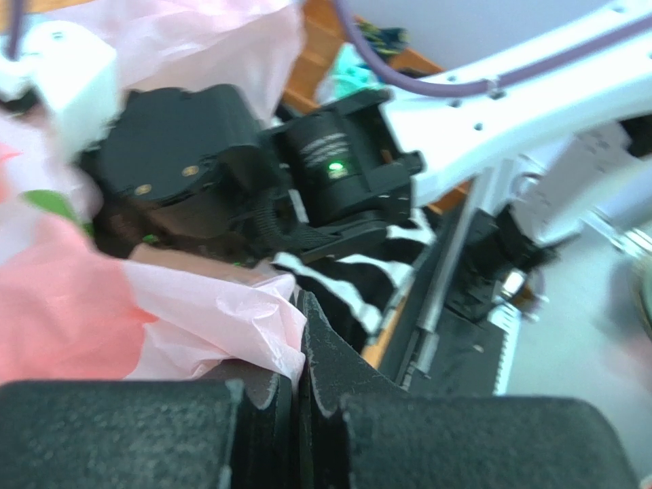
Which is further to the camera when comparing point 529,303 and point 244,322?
point 529,303

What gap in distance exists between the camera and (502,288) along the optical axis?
0.65 meters

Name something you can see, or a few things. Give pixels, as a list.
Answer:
- thin pink film (51,305)

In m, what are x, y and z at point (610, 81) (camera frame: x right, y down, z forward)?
(0.147, -0.084, 0.236)

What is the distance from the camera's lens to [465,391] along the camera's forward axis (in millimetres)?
544

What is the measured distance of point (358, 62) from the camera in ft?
2.01

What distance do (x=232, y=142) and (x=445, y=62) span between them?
71.6 cm

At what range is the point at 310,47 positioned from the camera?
674mm

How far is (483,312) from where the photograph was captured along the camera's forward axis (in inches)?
23.98

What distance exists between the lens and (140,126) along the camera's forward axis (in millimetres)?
184

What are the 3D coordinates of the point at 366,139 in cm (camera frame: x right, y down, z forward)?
(2.2, -5.9, 25.1)

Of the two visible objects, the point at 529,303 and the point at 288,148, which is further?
the point at 529,303

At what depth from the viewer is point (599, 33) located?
239 mm

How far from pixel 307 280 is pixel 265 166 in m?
0.30

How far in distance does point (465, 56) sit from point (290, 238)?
26.39 inches

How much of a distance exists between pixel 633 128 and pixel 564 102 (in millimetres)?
142

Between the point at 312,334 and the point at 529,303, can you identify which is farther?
the point at 529,303

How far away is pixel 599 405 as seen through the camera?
62.6cm
